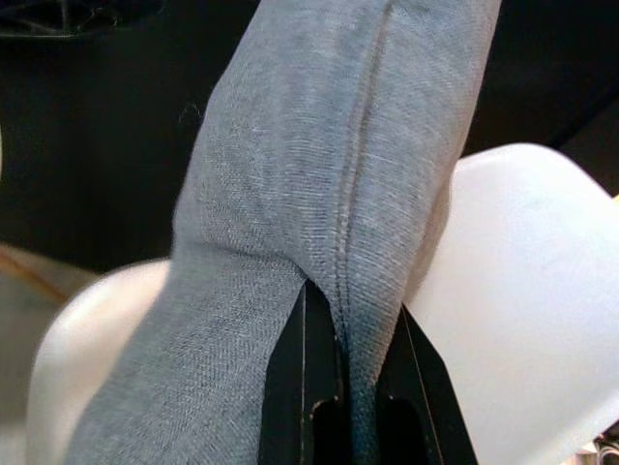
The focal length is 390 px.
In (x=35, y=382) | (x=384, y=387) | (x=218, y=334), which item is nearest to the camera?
(x=384, y=387)

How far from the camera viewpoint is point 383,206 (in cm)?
8.5

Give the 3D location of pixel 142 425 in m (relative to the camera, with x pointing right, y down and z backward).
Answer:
(-0.045, 0.054, -0.106)

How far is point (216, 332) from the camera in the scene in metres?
0.112

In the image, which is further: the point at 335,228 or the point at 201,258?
the point at 201,258

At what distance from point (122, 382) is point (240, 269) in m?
0.054

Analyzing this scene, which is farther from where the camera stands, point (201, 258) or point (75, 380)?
point (75, 380)

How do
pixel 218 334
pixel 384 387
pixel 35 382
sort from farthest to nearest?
pixel 35 382, pixel 218 334, pixel 384 387

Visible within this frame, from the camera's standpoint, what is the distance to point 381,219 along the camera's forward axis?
3.29 inches

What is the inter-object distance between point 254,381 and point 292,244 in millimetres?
34

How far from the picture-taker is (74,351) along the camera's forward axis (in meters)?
0.390

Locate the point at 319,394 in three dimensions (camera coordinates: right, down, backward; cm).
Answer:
(0.2, 2.9, -6.7)

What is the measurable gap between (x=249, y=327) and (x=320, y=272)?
3.4 cm

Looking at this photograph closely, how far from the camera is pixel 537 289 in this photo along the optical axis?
34.9cm

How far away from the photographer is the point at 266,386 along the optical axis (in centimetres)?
7.3

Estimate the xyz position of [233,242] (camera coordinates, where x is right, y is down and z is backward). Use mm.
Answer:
(-25, 5, -129)

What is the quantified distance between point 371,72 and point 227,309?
7.8 centimetres

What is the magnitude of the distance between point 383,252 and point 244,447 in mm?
51

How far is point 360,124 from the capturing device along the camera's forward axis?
0.093 m

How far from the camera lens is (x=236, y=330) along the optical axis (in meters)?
0.108

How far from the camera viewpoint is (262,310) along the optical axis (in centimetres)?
10.6

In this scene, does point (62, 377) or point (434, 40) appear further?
point (62, 377)

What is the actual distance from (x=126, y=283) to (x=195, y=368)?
37.9cm
